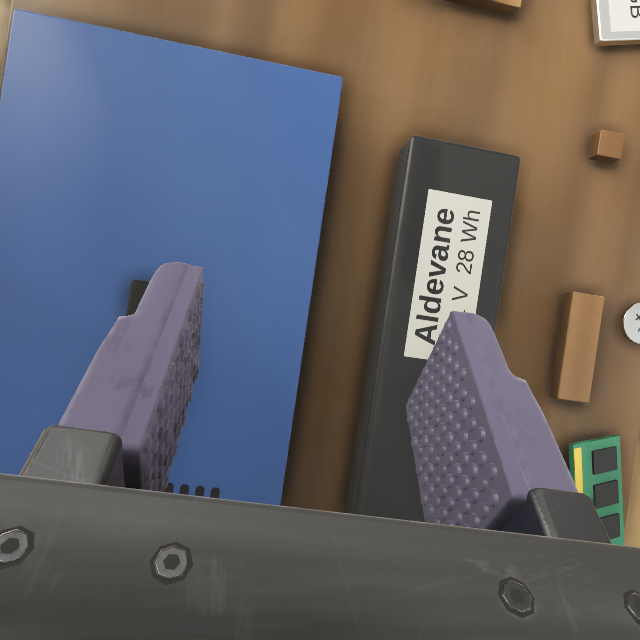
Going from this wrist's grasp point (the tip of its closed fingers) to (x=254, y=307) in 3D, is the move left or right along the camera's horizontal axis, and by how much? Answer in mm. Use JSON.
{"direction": "left", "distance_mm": 26}

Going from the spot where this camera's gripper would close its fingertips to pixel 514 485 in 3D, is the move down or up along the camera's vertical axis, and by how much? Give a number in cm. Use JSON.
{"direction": "down", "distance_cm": 2.2}

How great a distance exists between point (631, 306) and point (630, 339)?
1.6cm

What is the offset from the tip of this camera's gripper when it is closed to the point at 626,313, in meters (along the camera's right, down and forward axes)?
(0.147, -0.010, 0.101)

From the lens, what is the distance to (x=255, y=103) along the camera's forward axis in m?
0.199

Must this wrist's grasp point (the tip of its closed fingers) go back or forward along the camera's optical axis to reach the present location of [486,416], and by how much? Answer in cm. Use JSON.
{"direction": "back", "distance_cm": 3.4}

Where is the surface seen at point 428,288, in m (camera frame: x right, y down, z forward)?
(0.045, -0.013, 0.203)

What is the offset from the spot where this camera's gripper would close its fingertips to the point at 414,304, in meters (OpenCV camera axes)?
(0.040, -0.013, 0.071)

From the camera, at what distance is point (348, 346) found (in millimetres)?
219

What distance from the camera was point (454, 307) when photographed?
0.204m

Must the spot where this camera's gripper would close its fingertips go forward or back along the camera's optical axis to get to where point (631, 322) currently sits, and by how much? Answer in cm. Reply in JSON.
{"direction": "forward", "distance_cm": 10.1}

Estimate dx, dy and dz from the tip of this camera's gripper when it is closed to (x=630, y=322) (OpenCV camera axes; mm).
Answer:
(149, -5, 101)

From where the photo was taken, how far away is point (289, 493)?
0.217m

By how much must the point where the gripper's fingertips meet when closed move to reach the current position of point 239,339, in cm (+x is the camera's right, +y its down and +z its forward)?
(-3.2, 0.1, 6.8)

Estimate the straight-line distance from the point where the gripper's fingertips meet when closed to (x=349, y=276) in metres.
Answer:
0.093

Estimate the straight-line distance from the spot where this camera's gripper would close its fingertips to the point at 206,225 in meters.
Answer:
0.092

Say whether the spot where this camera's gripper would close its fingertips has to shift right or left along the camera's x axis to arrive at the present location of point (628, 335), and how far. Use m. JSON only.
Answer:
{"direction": "right", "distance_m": 0.148}

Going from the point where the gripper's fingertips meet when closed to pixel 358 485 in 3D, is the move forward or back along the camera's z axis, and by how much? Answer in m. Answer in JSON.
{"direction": "forward", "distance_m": 0.071}
